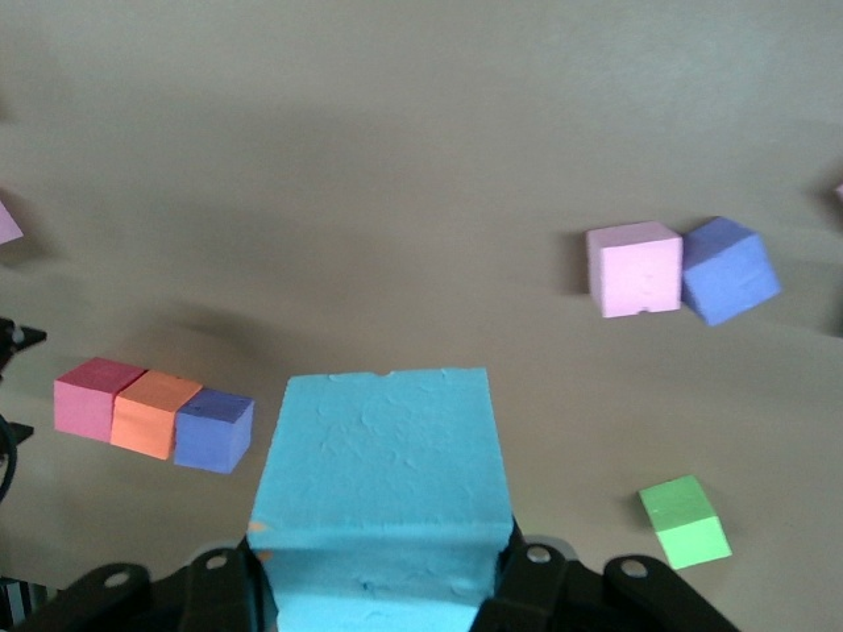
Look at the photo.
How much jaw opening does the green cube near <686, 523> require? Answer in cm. roughly 6.2 cm
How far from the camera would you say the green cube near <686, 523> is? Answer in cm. roughly 51.4 cm
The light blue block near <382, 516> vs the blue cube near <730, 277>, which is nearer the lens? the light blue block
